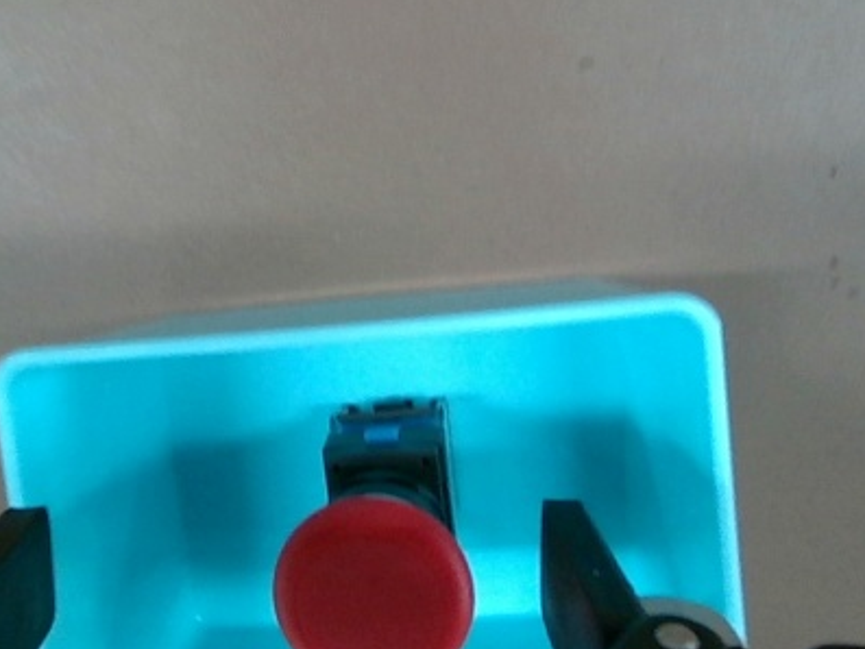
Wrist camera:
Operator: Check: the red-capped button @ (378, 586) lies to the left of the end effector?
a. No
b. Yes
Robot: a
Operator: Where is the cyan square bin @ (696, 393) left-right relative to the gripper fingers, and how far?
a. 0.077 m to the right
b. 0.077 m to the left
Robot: a
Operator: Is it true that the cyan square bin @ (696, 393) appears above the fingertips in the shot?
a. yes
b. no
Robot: a
